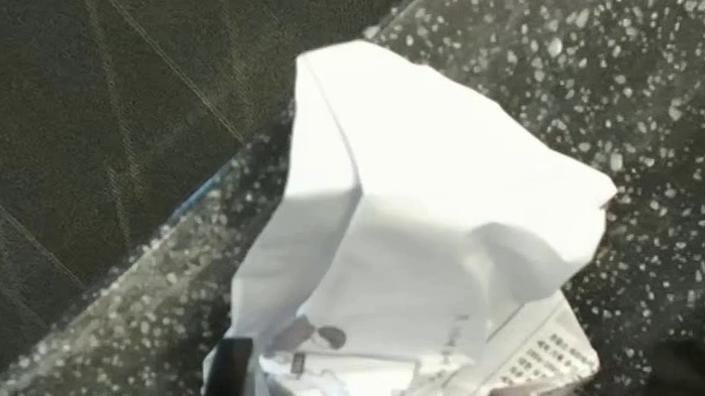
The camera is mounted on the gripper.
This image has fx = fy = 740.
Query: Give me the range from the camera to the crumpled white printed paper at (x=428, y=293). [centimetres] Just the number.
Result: 14.9
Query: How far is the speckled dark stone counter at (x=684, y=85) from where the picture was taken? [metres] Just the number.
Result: 0.187
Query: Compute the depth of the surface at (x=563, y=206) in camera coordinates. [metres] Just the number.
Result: 0.149
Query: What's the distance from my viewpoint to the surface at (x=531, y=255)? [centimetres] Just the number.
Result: 14.6
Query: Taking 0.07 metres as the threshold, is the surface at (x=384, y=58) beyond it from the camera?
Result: Yes
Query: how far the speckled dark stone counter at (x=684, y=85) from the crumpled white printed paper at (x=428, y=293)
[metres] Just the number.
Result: 0.088
